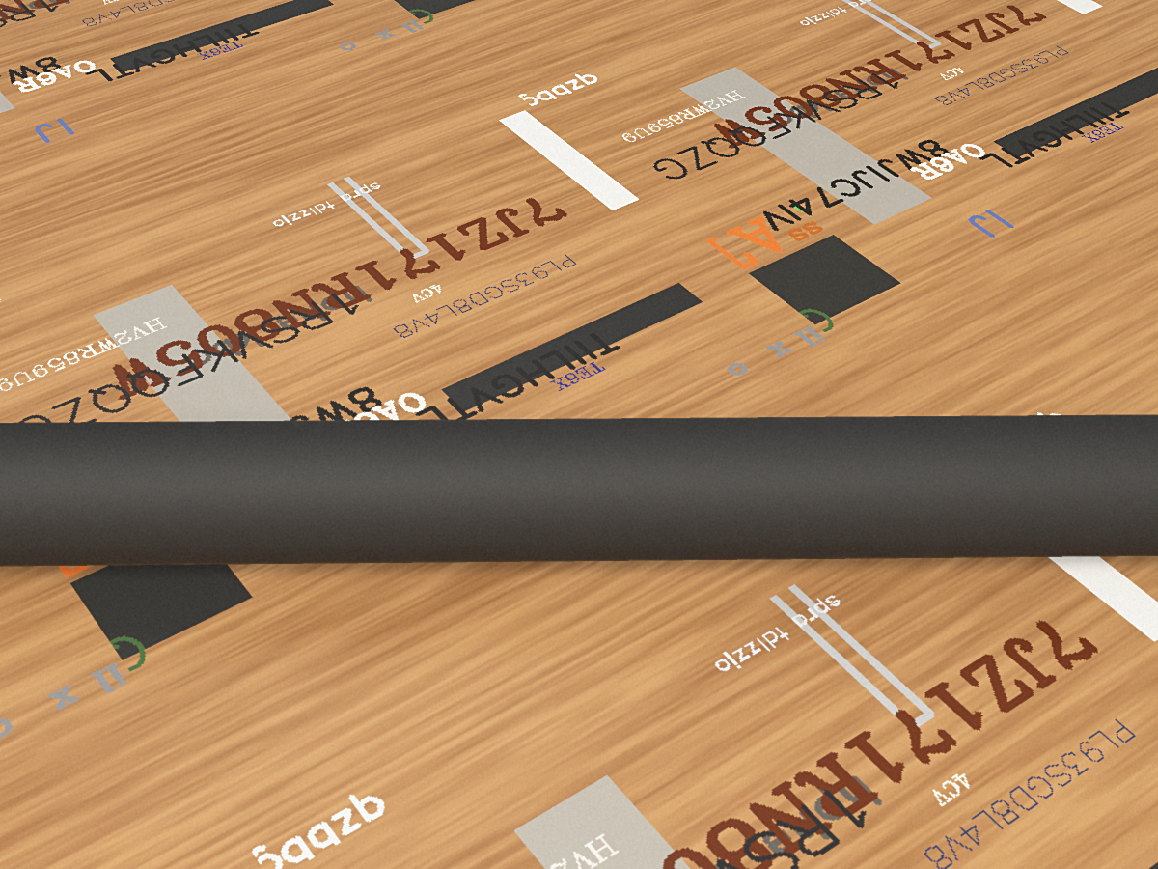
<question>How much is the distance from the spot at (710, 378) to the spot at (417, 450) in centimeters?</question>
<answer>8 centimetres</answer>
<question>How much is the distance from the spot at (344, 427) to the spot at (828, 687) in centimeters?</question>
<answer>9 centimetres</answer>
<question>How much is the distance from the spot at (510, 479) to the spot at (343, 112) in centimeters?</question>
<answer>16 centimetres</answer>
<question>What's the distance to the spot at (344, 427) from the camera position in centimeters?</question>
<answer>29 centimetres</answer>
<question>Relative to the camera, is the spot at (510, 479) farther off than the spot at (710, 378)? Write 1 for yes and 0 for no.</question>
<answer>0</answer>
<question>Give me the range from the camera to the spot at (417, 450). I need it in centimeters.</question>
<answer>29 centimetres</answer>
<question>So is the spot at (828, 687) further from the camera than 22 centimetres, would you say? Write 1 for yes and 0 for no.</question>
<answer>1</answer>
